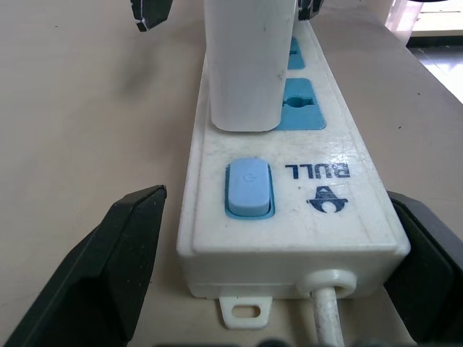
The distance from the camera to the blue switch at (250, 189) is 7.7cm.
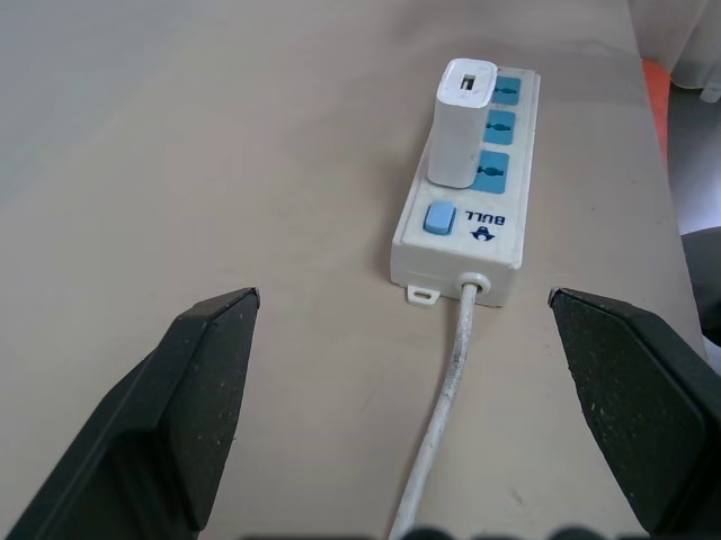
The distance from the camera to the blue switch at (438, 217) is 20.3cm.
